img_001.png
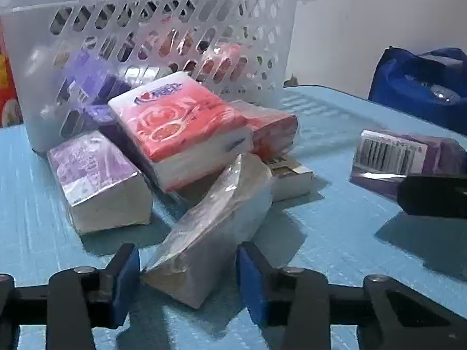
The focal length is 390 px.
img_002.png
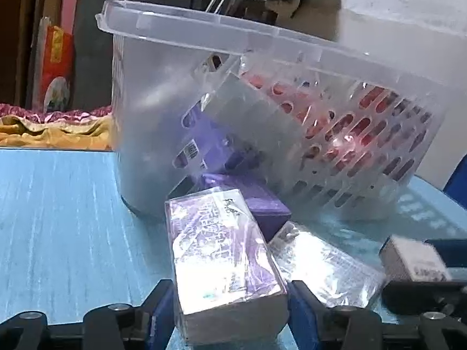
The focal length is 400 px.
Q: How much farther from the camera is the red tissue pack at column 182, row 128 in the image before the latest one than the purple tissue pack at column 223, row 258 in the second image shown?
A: 39 millimeters.
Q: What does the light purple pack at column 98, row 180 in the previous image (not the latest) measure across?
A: 40 millimeters.
